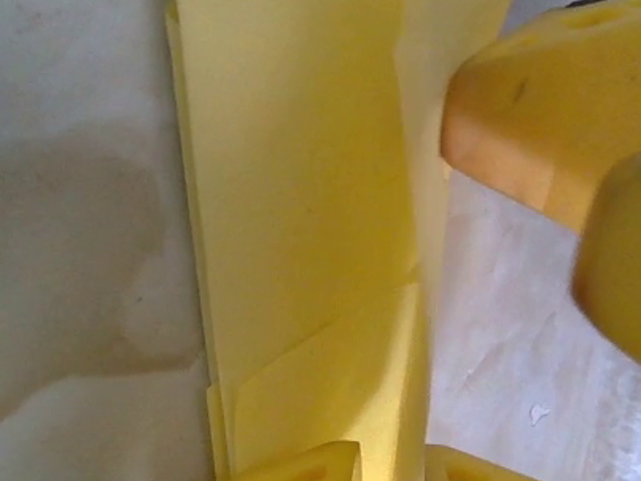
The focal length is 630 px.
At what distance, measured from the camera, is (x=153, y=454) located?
7.6 cm

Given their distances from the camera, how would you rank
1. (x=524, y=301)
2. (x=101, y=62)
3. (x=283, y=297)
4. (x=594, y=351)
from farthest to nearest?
1. (x=594, y=351)
2. (x=524, y=301)
3. (x=283, y=297)
4. (x=101, y=62)

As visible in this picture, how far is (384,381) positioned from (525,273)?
6.9cm

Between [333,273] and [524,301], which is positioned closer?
[333,273]

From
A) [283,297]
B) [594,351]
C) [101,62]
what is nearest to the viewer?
[101,62]

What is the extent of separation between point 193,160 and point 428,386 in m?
0.072

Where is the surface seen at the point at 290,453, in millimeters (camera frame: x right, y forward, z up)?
(-4, 91, -31)

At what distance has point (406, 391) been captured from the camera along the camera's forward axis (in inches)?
4.45

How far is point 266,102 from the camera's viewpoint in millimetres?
80

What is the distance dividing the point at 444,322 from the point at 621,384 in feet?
0.596

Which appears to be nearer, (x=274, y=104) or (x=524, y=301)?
(x=274, y=104)

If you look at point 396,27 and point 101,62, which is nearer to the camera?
point 101,62

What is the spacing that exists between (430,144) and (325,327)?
0.040m

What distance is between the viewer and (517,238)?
0.495ft

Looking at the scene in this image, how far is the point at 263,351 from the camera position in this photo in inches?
3.35

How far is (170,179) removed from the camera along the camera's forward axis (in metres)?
0.072

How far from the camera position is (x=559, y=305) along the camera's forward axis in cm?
18.4

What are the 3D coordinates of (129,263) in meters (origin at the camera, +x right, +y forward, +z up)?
(-0.020, 0.070, -0.003)

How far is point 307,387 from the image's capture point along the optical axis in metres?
0.093

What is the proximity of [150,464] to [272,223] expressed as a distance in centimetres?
3.3

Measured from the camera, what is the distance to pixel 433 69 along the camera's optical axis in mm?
109

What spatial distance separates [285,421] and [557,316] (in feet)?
0.398

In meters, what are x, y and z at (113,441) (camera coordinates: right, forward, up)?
(-0.023, 0.071, -0.022)
